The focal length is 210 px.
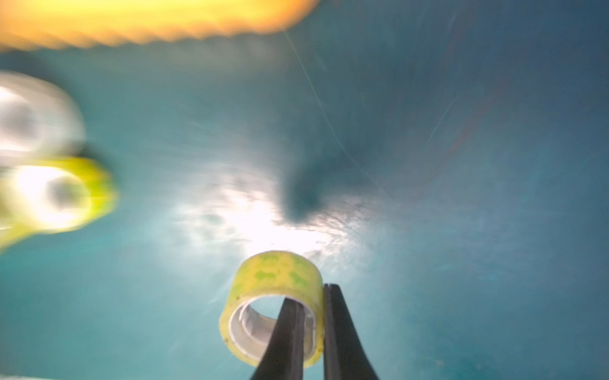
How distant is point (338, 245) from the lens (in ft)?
0.467

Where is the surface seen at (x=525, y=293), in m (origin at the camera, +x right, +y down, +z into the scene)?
(0.158, 0.072, 0.151)

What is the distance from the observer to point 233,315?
84mm

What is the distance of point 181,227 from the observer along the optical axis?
13.9cm

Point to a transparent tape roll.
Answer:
(273, 276)

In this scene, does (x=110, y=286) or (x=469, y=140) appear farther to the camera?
(x=110, y=286)

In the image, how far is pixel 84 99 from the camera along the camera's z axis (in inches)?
4.71

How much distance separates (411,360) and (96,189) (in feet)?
0.805

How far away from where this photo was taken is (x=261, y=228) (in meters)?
0.139

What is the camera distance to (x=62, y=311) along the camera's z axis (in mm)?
156

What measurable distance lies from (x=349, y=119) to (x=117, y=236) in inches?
6.47

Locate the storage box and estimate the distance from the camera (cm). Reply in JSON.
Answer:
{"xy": [148, 20], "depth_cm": 10.9}

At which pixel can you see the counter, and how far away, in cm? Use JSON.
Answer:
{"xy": [461, 231], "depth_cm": 13.9}

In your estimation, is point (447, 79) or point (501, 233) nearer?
point (447, 79)

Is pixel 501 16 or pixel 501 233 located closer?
pixel 501 16

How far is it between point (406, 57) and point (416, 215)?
87 millimetres

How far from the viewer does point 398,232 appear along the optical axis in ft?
0.458

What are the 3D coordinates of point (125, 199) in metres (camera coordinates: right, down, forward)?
(-0.112, 0.009, 0.135)

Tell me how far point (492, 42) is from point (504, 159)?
0.202ft

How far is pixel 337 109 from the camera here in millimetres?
121
